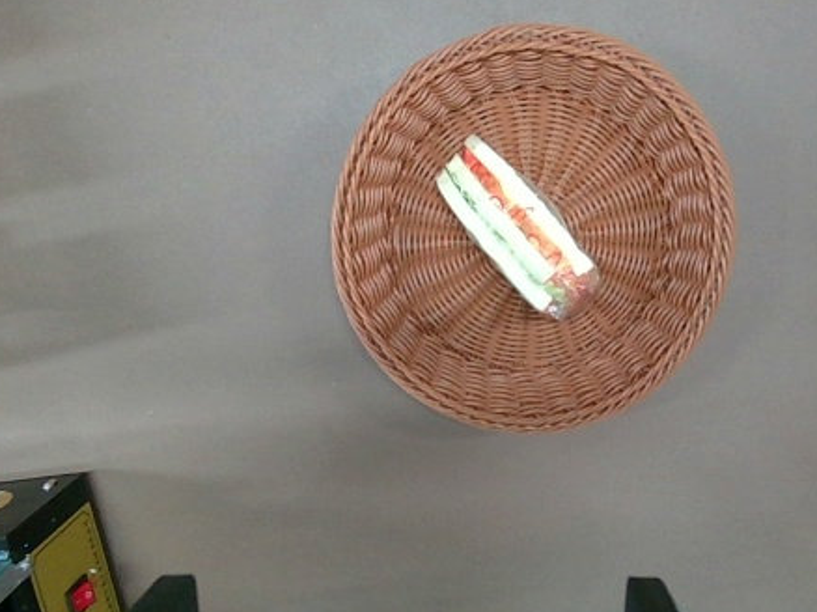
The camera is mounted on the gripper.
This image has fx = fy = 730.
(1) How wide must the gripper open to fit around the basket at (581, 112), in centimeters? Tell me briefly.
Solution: About 28.9 cm, judging by the image.
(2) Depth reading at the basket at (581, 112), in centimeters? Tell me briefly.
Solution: Somewhere near 54.5 cm.
